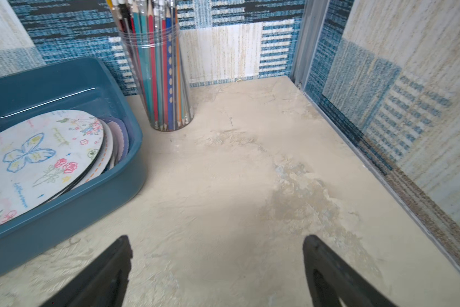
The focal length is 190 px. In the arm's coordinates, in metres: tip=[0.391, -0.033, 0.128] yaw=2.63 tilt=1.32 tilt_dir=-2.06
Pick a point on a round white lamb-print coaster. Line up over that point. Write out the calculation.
Round white lamb-print coaster: at (31, 160)
Where the gripper would land: (223, 303)
Gap right in the picture ~ -0.251 m
Gap up in the picture ~ 0.129 m
Picture right, in the arm's axes = (cos(yaw), sin(yaw)) = (cos(2.63), sin(2.63)) = (-0.872, 0.490)
Picture up, in the arm's axes = (-sin(yaw), cos(yaw)) = (-0.490, -0.872)
Move = gap right * picture right + gap up * picture up = -0.251 * (-0.872, 0.490) + 0.129 * (-0.490, -0.872) = (0.156, -0.235) m
Goal = tip + move = (0.391, -0.033) + (0.156, -0.235) = (0.547, -0.268) m
Length of the move = sqrt(0.156**2 + (-0.235)**2) = 0.282 m
Already lined up (within 0.02 m)? 0.282 >= 0.02, so no
